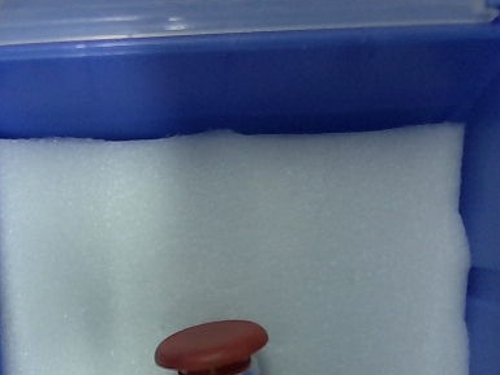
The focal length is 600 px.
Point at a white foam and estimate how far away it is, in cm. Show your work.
Location: (324, 238)
Opposite edges: (5, 368), (464, 352)
Size in the image = sqrt((464 - 5)^2 + (368 - 352)^2) = 459 px
Physical size ≈ 17.0 cm
Depth = focal length * physical size / size in the image = 600 * 17.0 / 459 = 22.2 cm
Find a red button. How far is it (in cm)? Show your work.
Location: (208, 350)
Opposite edges: (158, 364), (267, 336)
Size in the image = sqrt((267 - 158)^2 + (364 - 336)^2) = 113 px
Physical size ≈ 3.7 cm
Depth = focal length * physical size / size in the image = 600 * 3.7 / 113 = 19.6 cm
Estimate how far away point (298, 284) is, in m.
0.222
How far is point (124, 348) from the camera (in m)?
0.225
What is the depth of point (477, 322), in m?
0.214
